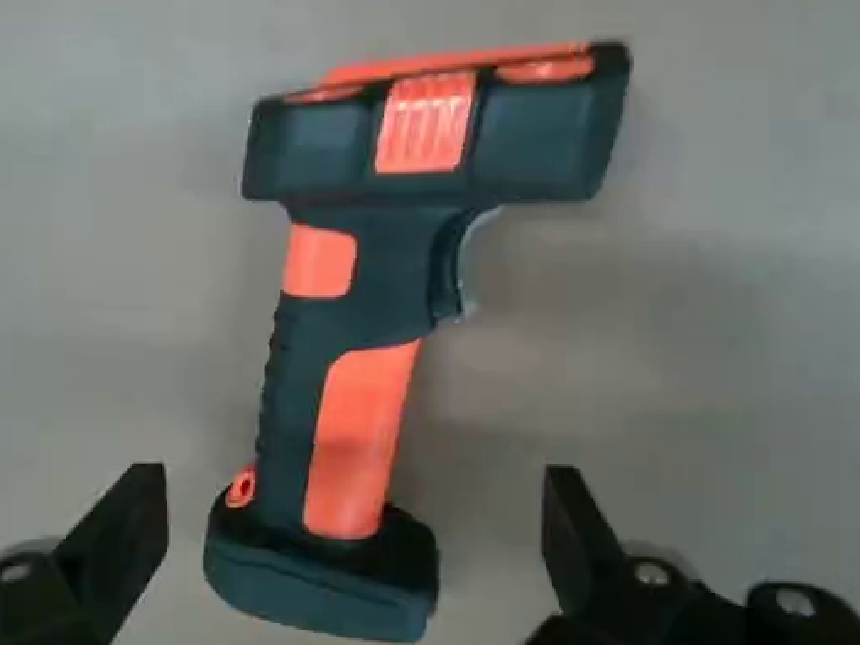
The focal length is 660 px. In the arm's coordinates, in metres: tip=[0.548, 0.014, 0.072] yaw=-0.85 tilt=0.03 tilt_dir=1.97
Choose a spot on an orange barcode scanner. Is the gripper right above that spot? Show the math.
Orange barcode scanner: at (391, 306)
Spot straight below the gripper: (367, 433)
Error right in the picture ≈ 0.007 m
Error up in the picture ≈ 0.037 m
Picture right, in the arm's axes = (cos(yaw), sin(yaw)) = (cos(-0.85), sin(-0.85)) = (0.660, -0.751)
Picture up, in the arm's axes = (-sin(yaw), cos(yaw)) = (0.751, 0.660)
Move = error right × picture right + error up × picture up = 0.007 × (0.660, -0.751) + 0.037 × (0.751, 0.660) = (0.032, 0.019) m
Goal = tip + move = (0.548, 0.014) + (0.032, 0.019) = (0.580, 0.033) m
Length of the move = √(0.032² + 0.019²) = 0.037 m
Lined up (within 0.02 m)? 0.037 ≥ 0.02, so no
